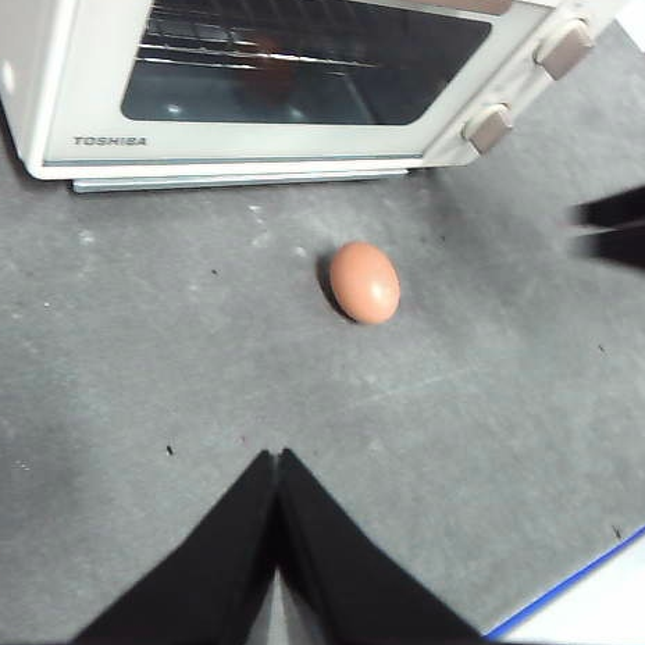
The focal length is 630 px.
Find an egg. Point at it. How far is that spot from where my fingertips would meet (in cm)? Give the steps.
Where the fingertips would meet: at (282, 466), depth ≈ 12.3 cm
Egg: at (364, 281), depth ≈ 41.6 cm
Ahead = object depth − fingertip depth = 41.6 − 12.3 = 29.3 cm
Right of the fingertips ≈ 5.7 cm
Down from the fingertips ≈ -5.2 cm
Total distance = √(ahead² + right² + down²) = √(29.3² + 5.7² + (-5.2)²) = 30.3 cm
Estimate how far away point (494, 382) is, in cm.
46.2
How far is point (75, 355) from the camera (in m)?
0.335
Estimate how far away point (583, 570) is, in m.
0.410
